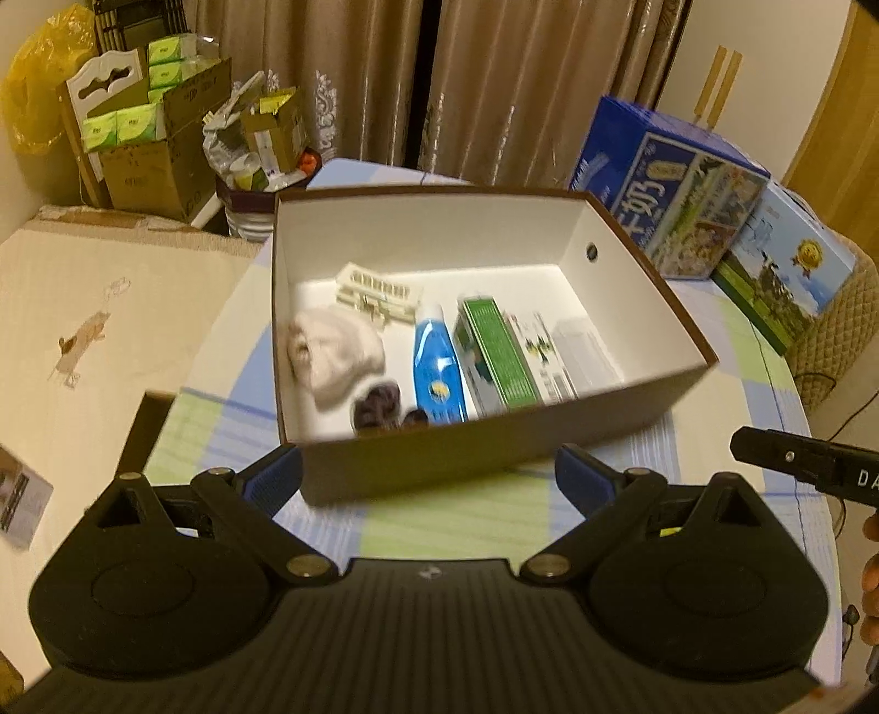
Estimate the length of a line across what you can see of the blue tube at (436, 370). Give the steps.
Real size ≈ 4.1 cm
Opposite edges: (413, 374), (458, 367)
Size in pixels = √((458 − 413)² + (374 − 367)²) = 46 px
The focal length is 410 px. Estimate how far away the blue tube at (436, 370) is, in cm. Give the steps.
Depth = focal length × real size / size in pixels = 410 × 4.1 / 46 = 36.5 cm
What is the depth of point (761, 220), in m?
0.45
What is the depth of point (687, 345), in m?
0.32
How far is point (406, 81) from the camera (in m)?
1.20
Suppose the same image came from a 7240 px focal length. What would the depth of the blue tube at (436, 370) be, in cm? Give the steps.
Depth = focal length × real size / size in pixels = 7240 × 4.1 / 46 = 645.3 cm
